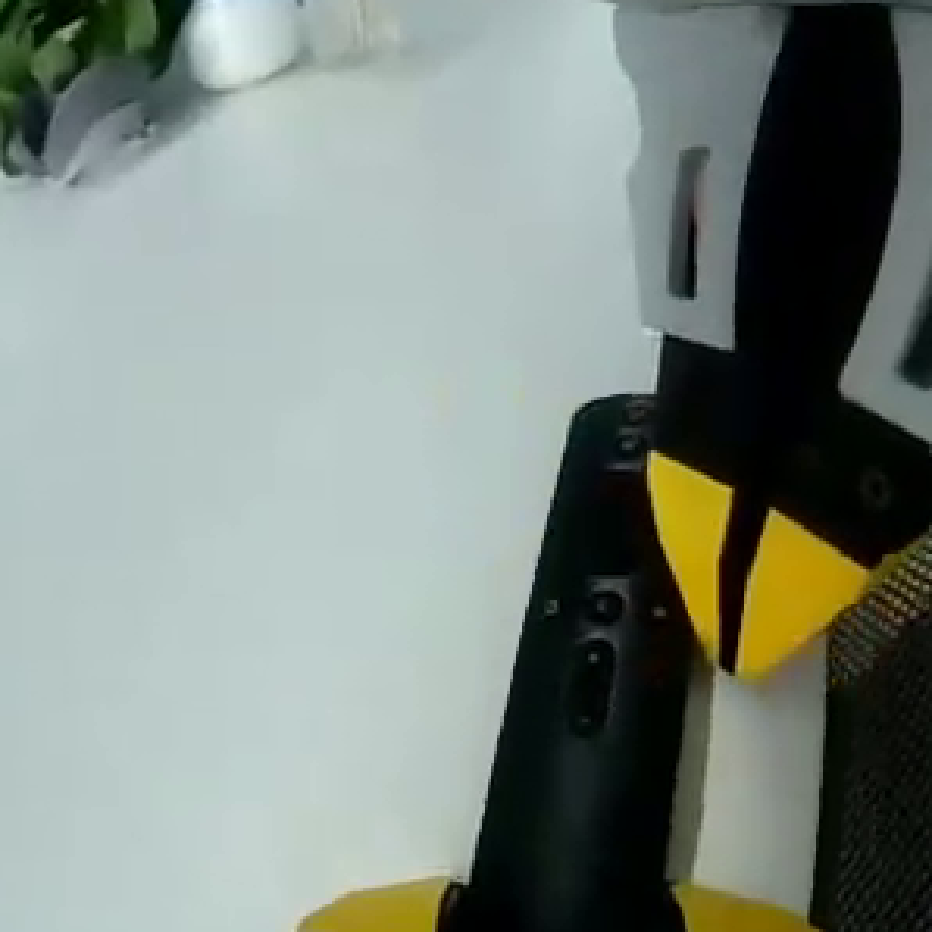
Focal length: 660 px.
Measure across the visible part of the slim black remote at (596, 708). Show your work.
Actual size ≈ 3.9 cm
Edge pixels: (510, 691), (681, 726)
Apparent size = √((681 − 510)² + (726 − 691)²) = 175 px
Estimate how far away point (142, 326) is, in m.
0.229
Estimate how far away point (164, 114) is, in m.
0.401
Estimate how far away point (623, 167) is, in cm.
28.8
